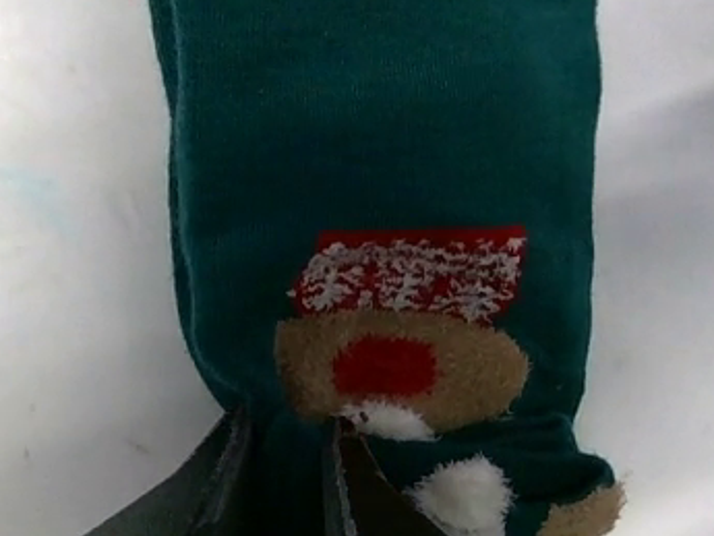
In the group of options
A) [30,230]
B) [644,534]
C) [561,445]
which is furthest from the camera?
[644,534]

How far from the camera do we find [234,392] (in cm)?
14.0

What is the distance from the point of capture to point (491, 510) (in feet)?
0.481

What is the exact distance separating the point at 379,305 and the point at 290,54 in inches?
1.80

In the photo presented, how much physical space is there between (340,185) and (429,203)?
16mm

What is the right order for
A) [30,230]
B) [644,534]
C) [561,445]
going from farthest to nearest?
[644,534], [561,445], [30,230]

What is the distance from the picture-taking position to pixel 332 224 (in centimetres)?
14.3

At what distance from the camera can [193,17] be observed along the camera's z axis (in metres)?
0.133

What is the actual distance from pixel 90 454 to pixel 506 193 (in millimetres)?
89

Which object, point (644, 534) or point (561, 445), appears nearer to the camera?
point (561, 445)

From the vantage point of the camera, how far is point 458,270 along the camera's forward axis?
14.9 cm

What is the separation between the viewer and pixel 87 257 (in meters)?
0.139

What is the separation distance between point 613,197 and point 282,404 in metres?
0.085

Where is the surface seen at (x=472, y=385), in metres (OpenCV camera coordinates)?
(0.022, 0.022, 0.151)

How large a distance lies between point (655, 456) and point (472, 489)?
0.065m

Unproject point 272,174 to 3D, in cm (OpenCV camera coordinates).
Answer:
(-1.5, -1.6, 13.9)

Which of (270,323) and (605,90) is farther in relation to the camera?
(605,90)

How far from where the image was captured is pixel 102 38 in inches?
5.35

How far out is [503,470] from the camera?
0.150 m

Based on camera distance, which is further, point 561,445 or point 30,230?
point 561,445

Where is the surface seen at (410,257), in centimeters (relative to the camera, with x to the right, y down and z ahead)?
(1.0, -0.2, 14.7)

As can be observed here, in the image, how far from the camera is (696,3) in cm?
17.6
